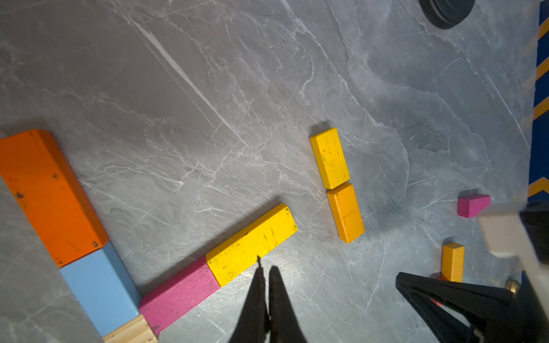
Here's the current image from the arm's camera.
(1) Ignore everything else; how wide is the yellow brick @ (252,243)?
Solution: 1.3 inches.
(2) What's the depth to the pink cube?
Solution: 12.4 inches.
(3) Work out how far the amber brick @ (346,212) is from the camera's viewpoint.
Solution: 8.9 inches.
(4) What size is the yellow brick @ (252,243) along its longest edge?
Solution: 3.6 inches.
